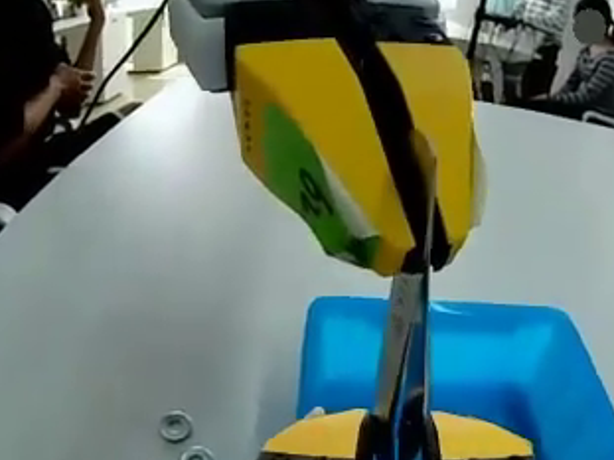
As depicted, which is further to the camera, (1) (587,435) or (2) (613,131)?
(2) (613,131)

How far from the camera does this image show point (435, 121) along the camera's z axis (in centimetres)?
7.2

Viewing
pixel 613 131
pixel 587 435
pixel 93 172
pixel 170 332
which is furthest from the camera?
pixel 613 131

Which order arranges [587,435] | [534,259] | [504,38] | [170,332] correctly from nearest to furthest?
[587,435], [170,332], [534,259], [504,38]

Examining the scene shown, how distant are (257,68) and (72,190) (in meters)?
0.35

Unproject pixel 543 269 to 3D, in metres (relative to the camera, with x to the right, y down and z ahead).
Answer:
(0.177, 0.031, 0.277)

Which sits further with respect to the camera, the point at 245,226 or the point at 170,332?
the point at 245,226

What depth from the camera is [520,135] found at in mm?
549

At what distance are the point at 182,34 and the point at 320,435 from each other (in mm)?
107

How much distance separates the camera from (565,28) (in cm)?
185.9

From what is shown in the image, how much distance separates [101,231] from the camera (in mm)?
299

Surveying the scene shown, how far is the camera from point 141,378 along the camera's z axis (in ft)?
0.64

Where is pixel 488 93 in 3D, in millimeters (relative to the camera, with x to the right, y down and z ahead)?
(983, -770, 2075)

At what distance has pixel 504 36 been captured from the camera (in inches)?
70.27

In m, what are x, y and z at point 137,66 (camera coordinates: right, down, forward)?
(-1.783, -1.595, 3.749)

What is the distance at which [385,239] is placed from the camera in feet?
0.20

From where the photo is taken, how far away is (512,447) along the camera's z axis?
0.258 ft

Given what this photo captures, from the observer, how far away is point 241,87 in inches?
3.08

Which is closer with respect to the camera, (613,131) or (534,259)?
(534,259)

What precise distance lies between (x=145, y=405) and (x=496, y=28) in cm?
216.2

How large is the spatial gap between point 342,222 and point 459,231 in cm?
1.8

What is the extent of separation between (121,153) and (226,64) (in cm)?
37.8

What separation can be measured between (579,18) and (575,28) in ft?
0.20
